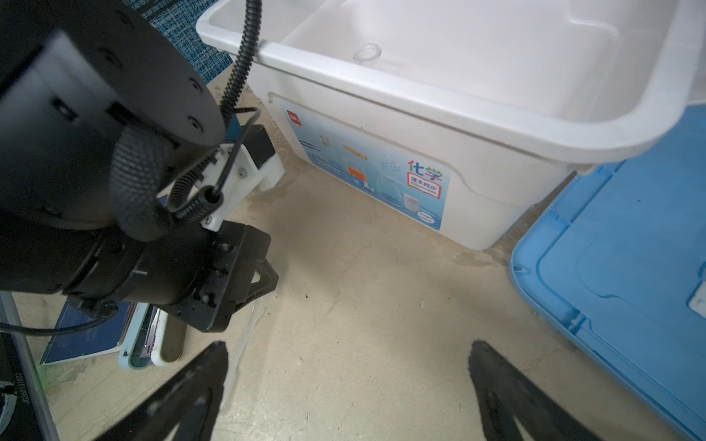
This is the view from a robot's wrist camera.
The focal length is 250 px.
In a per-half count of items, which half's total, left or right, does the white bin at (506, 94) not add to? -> left
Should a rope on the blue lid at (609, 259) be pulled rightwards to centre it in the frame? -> no
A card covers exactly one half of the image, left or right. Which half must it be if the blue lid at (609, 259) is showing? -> left
